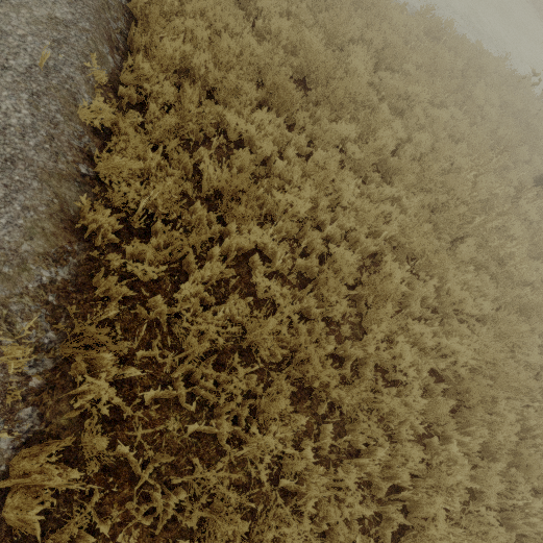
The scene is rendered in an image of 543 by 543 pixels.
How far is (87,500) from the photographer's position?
277 centimetres

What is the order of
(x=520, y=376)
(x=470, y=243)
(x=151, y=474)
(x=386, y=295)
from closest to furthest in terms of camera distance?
(x=151, y=474) < (x=386, y=295) < (x=520, y=376) < (x=470, y=243)

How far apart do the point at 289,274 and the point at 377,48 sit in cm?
757

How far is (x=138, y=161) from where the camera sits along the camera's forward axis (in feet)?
13.6

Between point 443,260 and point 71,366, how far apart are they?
5778 millimetres

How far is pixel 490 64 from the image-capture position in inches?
496

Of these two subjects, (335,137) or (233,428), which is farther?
(335,137)

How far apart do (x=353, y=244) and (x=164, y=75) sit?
3.86 m

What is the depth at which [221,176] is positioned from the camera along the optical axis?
4.80m

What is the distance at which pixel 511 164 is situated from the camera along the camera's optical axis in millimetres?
10401

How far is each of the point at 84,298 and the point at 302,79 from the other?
6.68 meters

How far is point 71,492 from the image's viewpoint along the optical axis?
2.71 m

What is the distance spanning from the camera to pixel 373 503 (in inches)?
156

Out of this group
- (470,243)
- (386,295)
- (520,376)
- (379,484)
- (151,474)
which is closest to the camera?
(151,474)

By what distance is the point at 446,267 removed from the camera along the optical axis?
6222 millimetres

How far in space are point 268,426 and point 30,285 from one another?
275 cm

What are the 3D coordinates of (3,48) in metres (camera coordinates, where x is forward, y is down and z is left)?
(3.84, -2.53, 3.07)

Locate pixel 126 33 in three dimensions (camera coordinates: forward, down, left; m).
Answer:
(5.41, -3.72, 2.30)

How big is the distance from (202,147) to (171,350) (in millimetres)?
3063

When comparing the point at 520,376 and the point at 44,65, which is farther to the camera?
the point at 520,376

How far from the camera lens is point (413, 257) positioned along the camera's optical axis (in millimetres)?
6177

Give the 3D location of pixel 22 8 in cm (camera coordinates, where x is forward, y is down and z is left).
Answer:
(423, -324, 311)

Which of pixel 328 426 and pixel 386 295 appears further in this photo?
pixel 386 295
